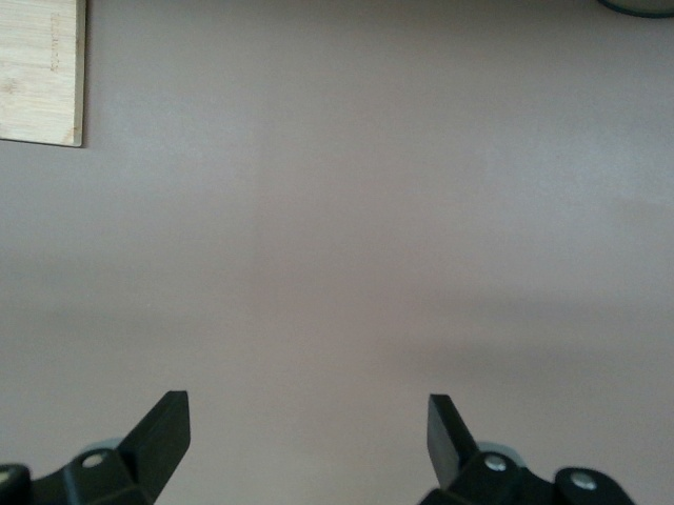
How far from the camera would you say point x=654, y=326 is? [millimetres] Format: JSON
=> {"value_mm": 551}
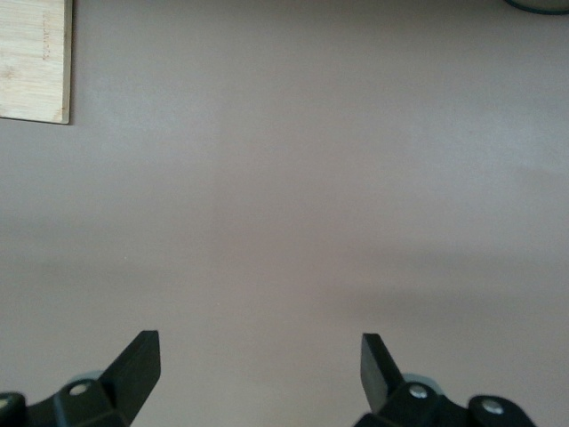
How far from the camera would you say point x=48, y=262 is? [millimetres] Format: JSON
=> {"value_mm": 560}
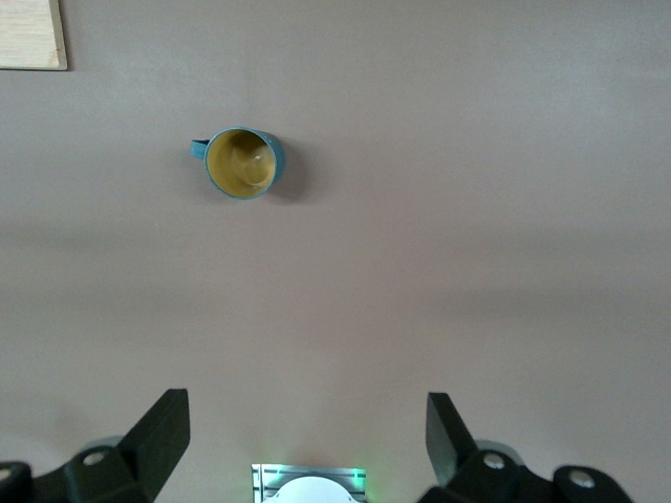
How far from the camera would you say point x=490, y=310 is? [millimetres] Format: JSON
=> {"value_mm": 595}
